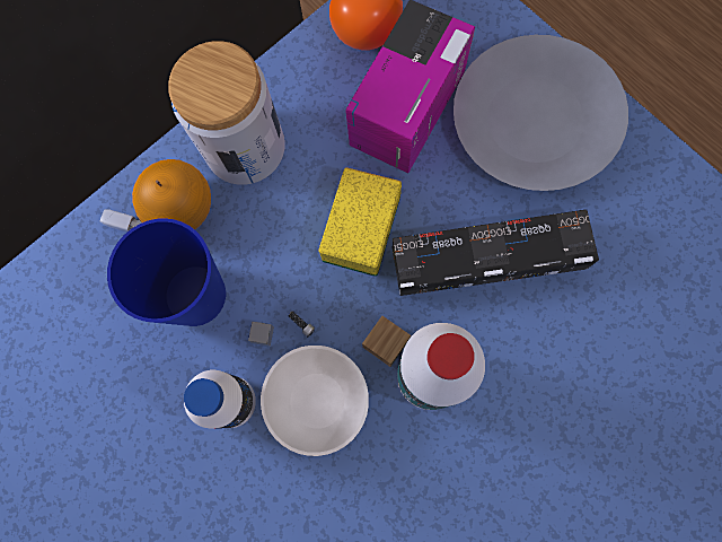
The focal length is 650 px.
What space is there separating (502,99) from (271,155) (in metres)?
0.245

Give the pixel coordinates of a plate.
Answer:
(540, 112)

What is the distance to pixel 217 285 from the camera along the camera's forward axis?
0.574 metres

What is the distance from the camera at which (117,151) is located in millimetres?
1199

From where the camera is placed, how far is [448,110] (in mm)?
679

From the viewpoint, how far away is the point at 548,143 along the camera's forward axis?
66.2cm

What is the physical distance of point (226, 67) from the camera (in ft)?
1.783

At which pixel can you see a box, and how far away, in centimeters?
[494, 252], 60.4 centimeters

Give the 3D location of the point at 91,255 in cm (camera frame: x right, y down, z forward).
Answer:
(-27.9, -1.6, 65.3)

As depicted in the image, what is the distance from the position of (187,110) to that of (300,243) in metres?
0.178

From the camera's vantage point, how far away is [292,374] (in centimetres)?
61.0

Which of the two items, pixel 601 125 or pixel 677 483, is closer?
pixel 677 483

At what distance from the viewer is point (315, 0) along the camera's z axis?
146.4 cm

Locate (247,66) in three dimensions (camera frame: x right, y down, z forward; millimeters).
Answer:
(-96, -173, 543)

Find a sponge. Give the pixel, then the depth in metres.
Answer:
(360, 221), 0.612 metres

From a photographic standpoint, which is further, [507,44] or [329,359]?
[507,44]

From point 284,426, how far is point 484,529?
0.654 feet

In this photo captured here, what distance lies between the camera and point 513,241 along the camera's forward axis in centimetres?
60.6

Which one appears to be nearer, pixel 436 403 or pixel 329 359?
pixel 436 403

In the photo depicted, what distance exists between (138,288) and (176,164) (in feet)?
0.409

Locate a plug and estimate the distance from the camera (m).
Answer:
(119, 220), 0.647 m
